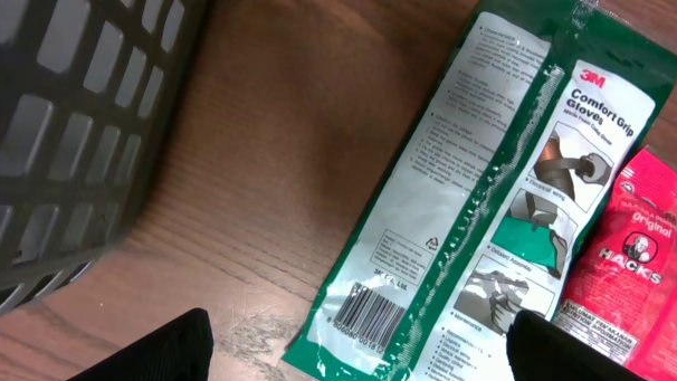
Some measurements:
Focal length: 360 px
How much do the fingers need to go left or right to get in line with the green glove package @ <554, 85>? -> Right by 12.6 centimeters.
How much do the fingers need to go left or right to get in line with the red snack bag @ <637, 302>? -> Right by 16.6 centimeters.
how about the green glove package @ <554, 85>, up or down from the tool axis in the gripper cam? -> Up.
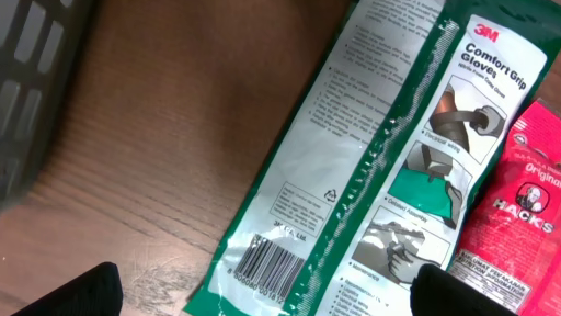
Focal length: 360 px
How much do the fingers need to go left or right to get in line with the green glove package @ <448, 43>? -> Right by 12.0 centimeters.
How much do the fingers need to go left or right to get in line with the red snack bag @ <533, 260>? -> Right by 16.4 centimeters.
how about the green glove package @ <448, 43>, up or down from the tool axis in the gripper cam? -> Up.
